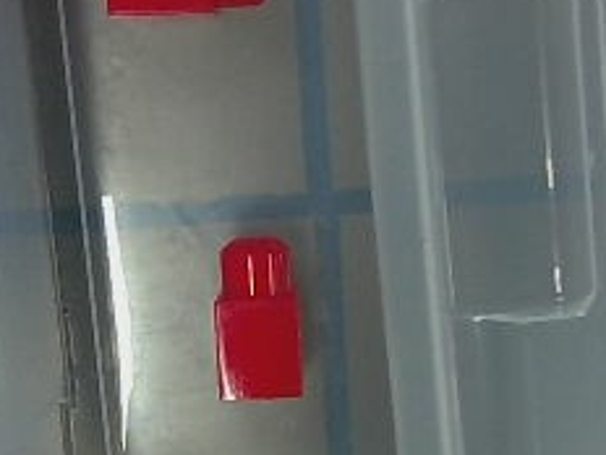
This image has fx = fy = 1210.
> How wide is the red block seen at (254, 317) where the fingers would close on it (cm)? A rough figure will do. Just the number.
3
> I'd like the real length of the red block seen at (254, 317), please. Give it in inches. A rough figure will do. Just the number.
2
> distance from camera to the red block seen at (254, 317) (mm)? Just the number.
434
